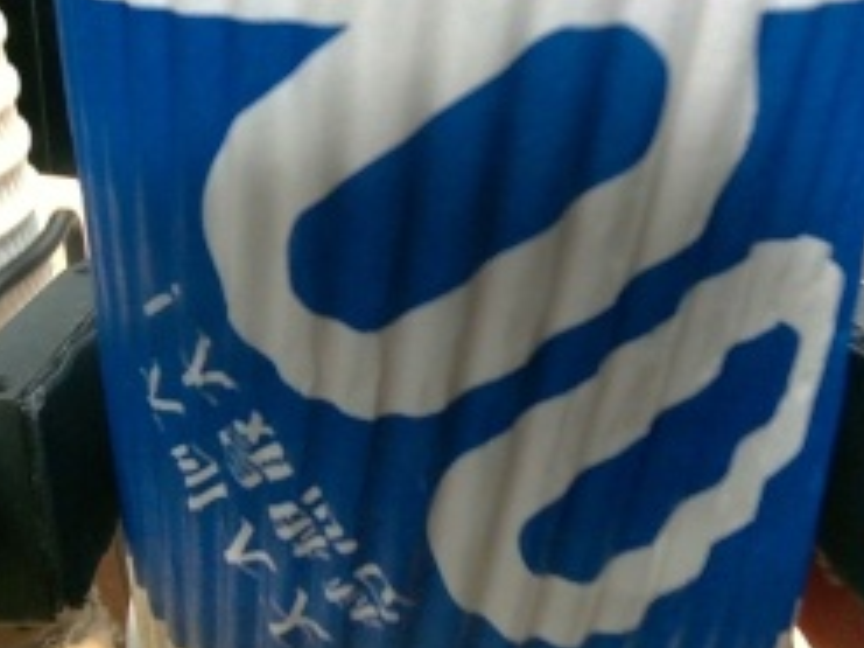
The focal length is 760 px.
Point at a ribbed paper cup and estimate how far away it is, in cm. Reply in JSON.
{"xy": [480, 264], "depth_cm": 4.7}
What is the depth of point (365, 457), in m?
0.053
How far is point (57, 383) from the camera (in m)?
0.069
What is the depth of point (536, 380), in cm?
5.0
